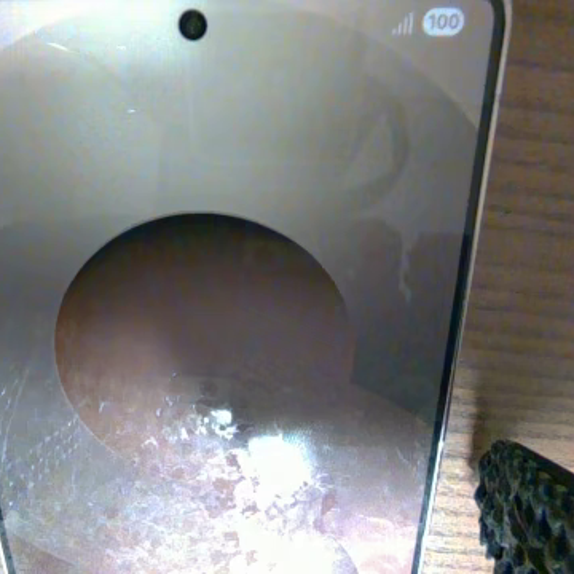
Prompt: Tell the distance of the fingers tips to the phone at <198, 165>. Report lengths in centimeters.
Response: 5.6 cm

